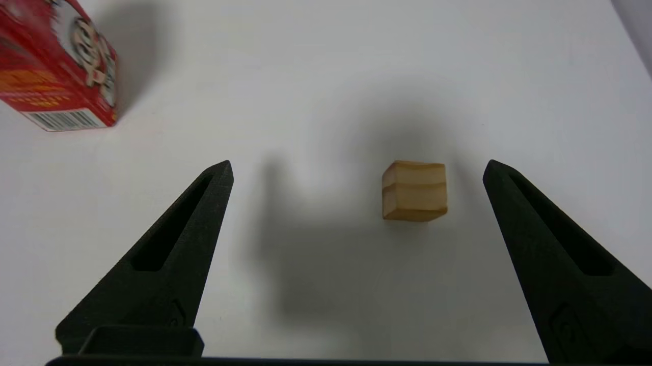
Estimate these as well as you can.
At which pixel can you see a small block, and how far away, in meters?
=> <414, 190>, 0.169 m
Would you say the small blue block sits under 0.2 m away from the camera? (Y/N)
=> can't see any small blue block
Tell me which of the spot at pixel <402, 94> and the spot at pixel <37, 335> sits nearer to the lens.
=> spot at pixel <37, 335>
